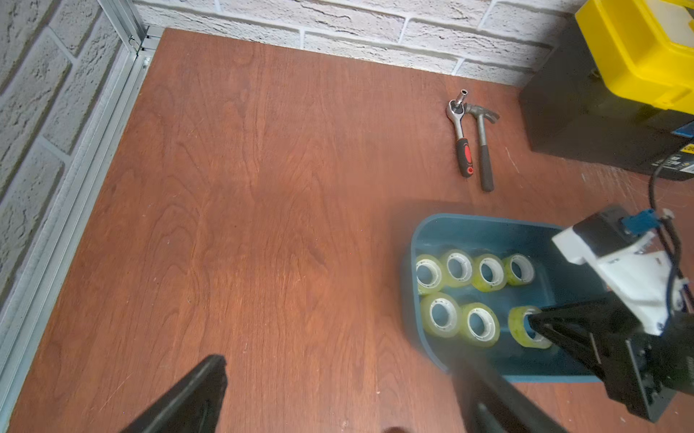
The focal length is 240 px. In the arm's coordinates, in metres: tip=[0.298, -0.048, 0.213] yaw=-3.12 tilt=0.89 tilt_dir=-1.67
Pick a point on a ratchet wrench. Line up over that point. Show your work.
Ratchet wrench: at (463, 146)
Spot straight below the gripper: (316, 343)
Gap right in the picture ≈ 0.234 m
Gap up in the picture ≈ 0.278 m
Picture right, in the arm's axes = (cos(yaw), sin(yaw)) = (cos(-3.12), sin(-3.12)) = (-1.000, -0.022)
Picture up, in the arm's axes = (-sin(yaw), cos(yaw)) = (0.022, -1.000)
Move = gap right · picture right + gap up · picture up = 0.234 · (-1.000, -0.022) + 0.278 · (0.022, -1.000) = (-0.228, -0.283) m
New position = tip + move = (0.298, -0.048) + (-0.228, -0.283) = (0.070, -0.331) m
Length of the move = √((-0.228)² + (-0.283)²) = 0.363 m
Lined up to begin with (within 0.02 m)? 0.363 ≥ 0.02, so no
